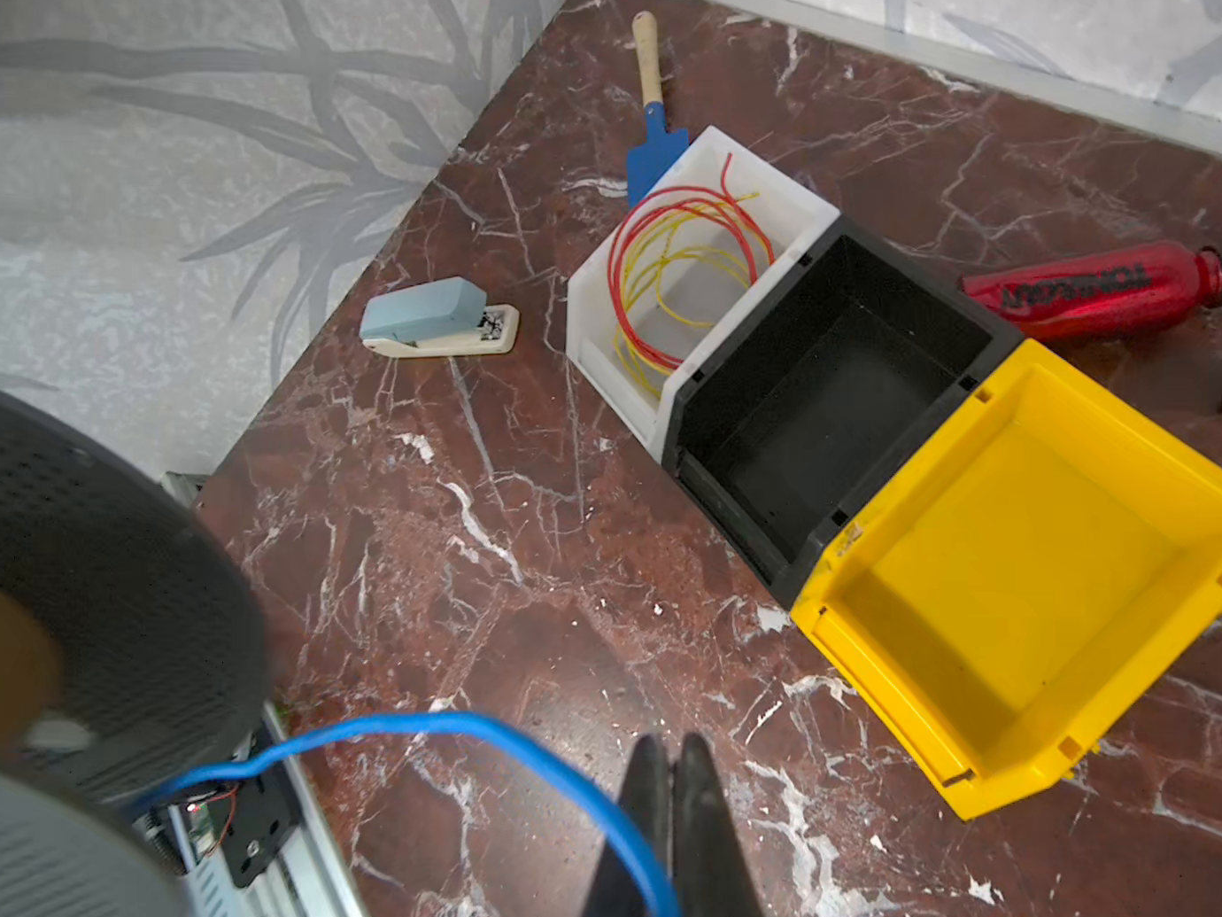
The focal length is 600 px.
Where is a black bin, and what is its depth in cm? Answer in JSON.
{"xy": [864, 348], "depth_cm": 40.1}
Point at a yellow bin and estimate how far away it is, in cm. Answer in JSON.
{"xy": [1053, 547], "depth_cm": 32.6}
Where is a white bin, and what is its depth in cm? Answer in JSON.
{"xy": [793, 215], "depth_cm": 37.9}
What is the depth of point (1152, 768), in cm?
28.7
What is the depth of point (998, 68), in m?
0.438
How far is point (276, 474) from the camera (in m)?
0.603
